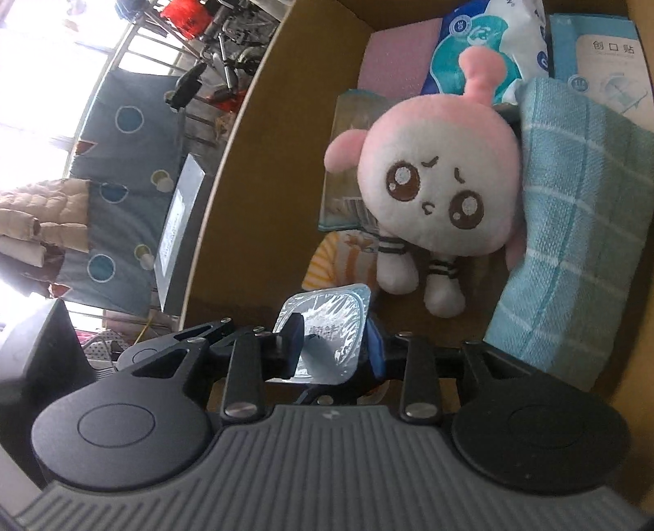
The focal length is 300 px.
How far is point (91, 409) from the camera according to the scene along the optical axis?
44 millimetres

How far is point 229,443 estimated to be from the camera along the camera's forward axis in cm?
4.5

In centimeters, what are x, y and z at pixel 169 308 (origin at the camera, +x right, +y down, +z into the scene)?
(-58.2, 20.4, 98.1)

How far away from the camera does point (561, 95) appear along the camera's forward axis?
110 mm

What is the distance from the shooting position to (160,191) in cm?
181.7

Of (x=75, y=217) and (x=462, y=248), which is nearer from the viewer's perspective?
(x=462, y=248)

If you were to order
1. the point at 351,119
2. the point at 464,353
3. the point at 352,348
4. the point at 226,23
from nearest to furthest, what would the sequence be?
1. the point at 464,353
2. the point at 352,348
3. the point at 351,119
4. the point at 226,23

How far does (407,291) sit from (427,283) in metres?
0.014

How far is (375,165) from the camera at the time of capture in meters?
0.162

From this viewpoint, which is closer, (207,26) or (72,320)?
(207,26)

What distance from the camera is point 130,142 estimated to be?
5.345ft

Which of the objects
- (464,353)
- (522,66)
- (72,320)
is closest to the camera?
(464,353)

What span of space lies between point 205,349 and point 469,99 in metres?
0.168

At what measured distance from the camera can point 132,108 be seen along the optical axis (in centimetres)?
158.3

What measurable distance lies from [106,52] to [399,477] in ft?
8.493

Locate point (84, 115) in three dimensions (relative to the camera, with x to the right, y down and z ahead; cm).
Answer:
(-173.3, -95.5, 146.8)

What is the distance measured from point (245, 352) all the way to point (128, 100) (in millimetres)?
2256

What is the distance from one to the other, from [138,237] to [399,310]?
2.075 m

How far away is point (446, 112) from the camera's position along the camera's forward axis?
0.139 m

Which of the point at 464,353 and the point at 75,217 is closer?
the point at 464,353

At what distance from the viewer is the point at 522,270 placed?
13.1 centimetres

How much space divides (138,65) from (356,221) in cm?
238.2

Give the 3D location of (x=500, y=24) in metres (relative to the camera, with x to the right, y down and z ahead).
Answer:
(0.117, -0.157, 0.144)
